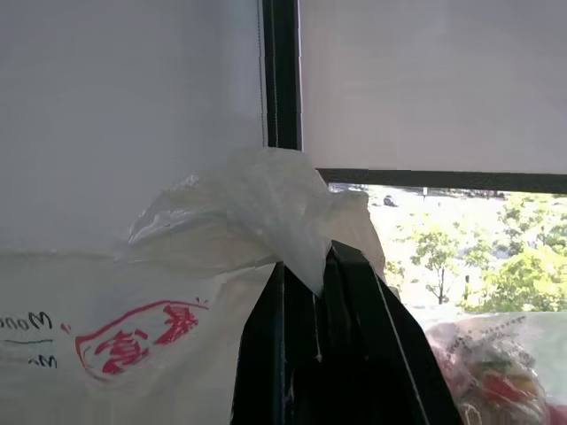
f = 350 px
Report the depth value at the surface at (264, 310). Reply in plain English.
It's 72 millimetres away.
In terms of distance to the camera, which is greater: the surface at (423, 340) or the surface at (267, 219)? Reply in plain English.
The surface at (267, 219) sits farther back.
What's the range from the camera to the surface at (201, 234)? Reply in plain English.
It's about 117 millimetres away.
